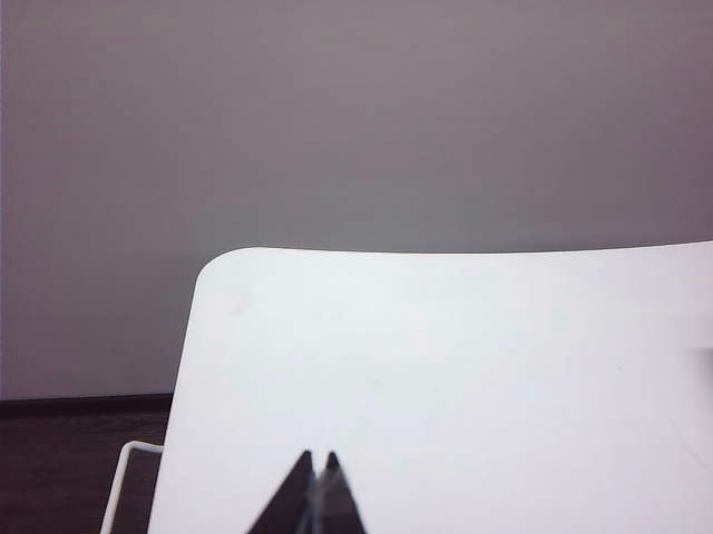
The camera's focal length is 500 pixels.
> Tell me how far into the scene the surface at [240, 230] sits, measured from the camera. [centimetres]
85.2 centimetres.
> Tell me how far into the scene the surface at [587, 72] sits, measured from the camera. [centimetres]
75.1 centimetres.
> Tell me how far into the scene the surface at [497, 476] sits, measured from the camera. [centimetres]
30.7 centimetres.
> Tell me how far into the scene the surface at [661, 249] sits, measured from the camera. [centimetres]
50.9 centimetres.
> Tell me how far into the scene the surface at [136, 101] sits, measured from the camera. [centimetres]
70.3 centimetres.
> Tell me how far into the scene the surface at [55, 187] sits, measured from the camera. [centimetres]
77.0 centimetres.
